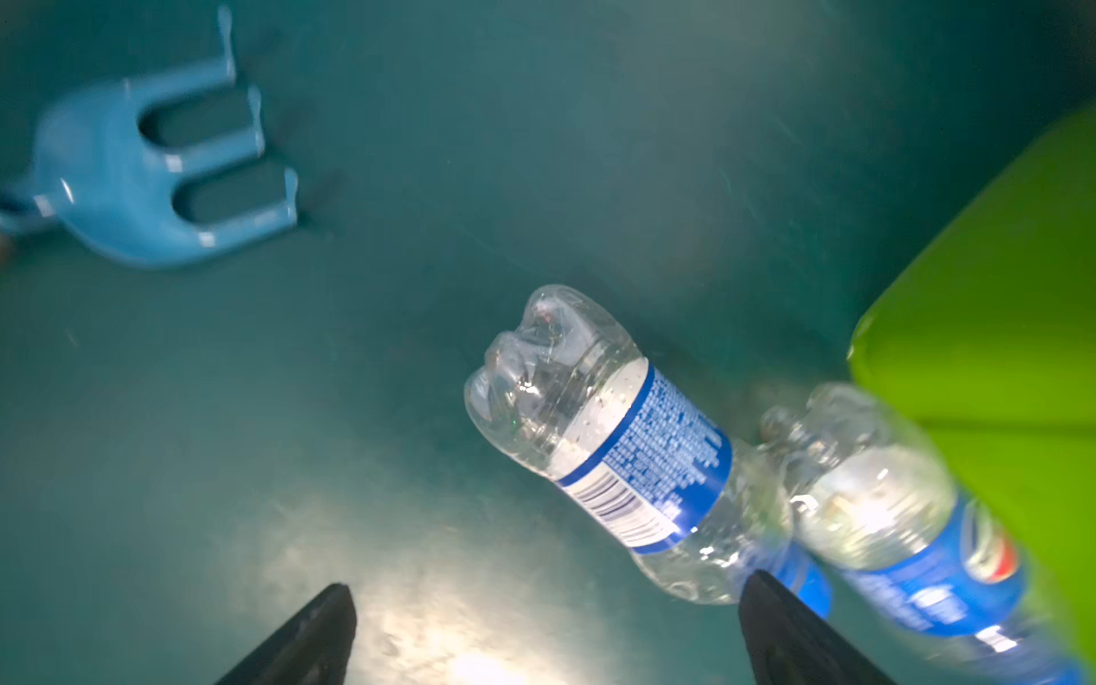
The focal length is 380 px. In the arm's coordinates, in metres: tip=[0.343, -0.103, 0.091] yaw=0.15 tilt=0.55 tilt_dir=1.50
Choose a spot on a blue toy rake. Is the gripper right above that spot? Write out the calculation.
Blue toy rake: pixel (149, 177)
Spot straight below the gripper: (514, 505)
Offset right in the picture ≈ -0.146 m
Offset up in the picture ≈ 0.128 m
Picture right, in the arm's axes = (cos(yaw), sin(yaw)) = (cos(0.15), sin(0.15)) = (0.989, 0.149)
Picture up, in the arm's axes = (-sin(yaw), cos(yaw)) = (-0.149, 0.989)
Move = offset right × picture right + offset up × picture up = -0.146 × (0.989, 0.149) + 0.128 × (-0.149, 0.989) = (-0.163, 0.105) m
New position = tip + move = (0.343, -0.103) + (-0.163, 0.105) = (0.180, 0.002) m
Length of the move = √((-0.163)² + 0.105²) = 0.194 m
Lined up (within 0.02 m)? 0.194 ≥ 0.02, so no
